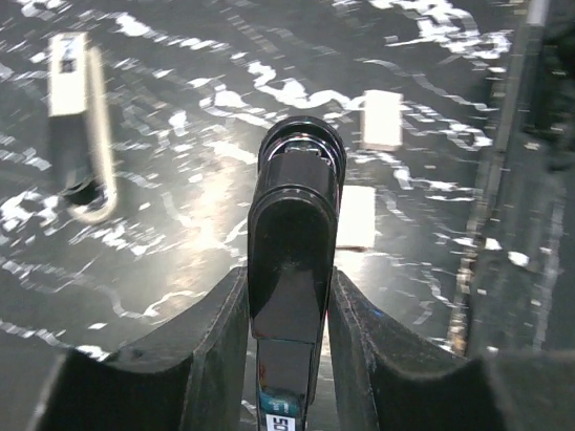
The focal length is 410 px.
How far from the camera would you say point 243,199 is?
1.183 ft

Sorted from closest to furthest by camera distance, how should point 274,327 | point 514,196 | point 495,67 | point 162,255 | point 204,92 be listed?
point 274,327, point 162,255, point 204,92, point 514,196, point 495,67

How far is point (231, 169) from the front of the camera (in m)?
0.365

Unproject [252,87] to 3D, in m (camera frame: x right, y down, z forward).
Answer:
(-0.032, -0.118, 0.384)

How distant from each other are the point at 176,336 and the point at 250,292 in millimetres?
33

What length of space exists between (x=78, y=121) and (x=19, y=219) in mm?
101

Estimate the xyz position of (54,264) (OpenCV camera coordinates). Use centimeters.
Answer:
(-18.7, 4.0, 32.8)

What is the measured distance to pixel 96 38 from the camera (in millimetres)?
373

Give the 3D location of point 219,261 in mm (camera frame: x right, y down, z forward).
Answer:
(-57, 39, 346)

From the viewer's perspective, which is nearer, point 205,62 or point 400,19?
point 205,62

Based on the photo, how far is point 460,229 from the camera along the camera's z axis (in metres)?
0.384

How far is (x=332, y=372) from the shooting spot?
0.069 metres

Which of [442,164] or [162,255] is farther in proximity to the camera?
[442,164]

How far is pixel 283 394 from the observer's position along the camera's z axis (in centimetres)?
16.8

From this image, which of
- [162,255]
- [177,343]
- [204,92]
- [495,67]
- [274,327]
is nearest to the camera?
[177,343]

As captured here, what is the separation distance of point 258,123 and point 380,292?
0.187 metres

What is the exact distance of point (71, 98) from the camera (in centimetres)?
31.0

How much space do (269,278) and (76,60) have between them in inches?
11.35

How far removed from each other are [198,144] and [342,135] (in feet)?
0.433

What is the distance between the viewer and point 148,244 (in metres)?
0.342

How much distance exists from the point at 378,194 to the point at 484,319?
151 millimetres

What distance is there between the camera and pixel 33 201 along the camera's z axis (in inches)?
13.23

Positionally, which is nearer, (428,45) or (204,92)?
(204,92)
